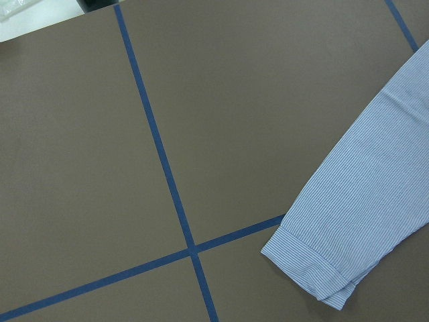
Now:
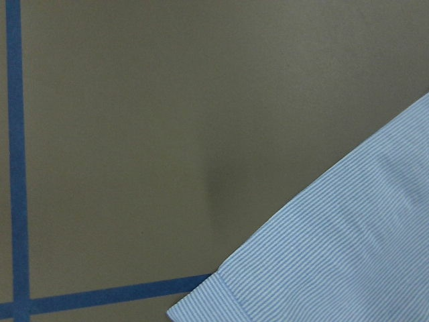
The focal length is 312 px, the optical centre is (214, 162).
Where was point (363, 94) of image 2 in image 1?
[336, 108]
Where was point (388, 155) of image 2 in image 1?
[359, 139]
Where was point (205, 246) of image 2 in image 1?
[269, 211]
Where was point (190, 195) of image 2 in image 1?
[254, 187]
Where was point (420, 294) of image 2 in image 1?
[400, 211]
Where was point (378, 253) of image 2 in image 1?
[367, 194]
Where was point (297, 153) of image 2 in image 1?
[306, 151]
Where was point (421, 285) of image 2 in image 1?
[400, 206]
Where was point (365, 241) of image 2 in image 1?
[358, 189]
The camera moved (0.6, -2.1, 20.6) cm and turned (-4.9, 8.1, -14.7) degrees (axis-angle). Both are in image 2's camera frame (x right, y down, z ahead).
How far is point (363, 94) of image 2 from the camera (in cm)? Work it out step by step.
Match in image 1: (336, 108)
Lens distortion: small
Without the rotation = (336, 108) rotated by (4.9, -8.1, 14.7) degrees = (302, 110)
Shift in x = 302 − 363 = -61 px
Pixels from centre = 302 − 214 = 88 px
Depth = (focal length × move right − pixels from centre × move ahead) / shift = (312 × 0.6 − 88 × 20.6) / (-61) = (187.2 − 1812.8) / (-61) = -1625.6 / (-61) = 26.6 cm
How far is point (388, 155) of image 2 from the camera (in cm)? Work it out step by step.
Match in image 1: (359, 139)
Lens distortion: small
Without the rotation = (359, 139) rotated by (4.9, -8.1, 14.7) degrees = (314, 145)
Shift in x = 314 − 388 = -74 px
Pixels from centre = 314 − 214 = 100 px
Depth = (focal length × move right − pixels from centre × move ahead) / shift = (312 × 0.6 − 100 × 20.6) / (-74) = (187.2 − 2060) / (-74) = -1872.8 / (-74) = 25.3 cm
